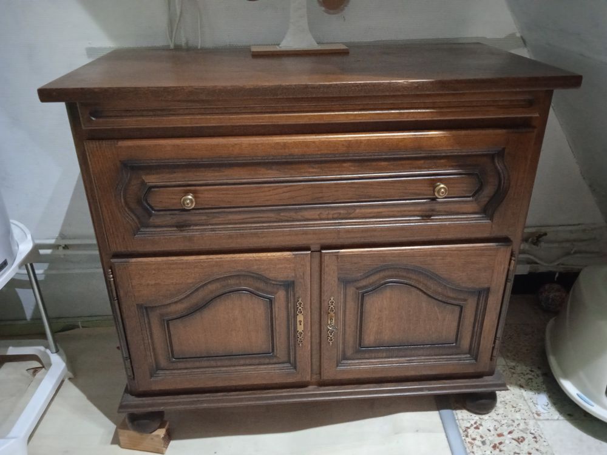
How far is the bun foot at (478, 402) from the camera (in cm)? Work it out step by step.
Endpoints: (463, 403), (496, 403)
Real size ≈ 8.9 cm
Apparent size = 496 − 463 = 33 px
Focal length ≈ 490 px
Depth = focal length × real size ÷ apparent size = 490 × 8.9 ÷ 33 = 132.2 cm
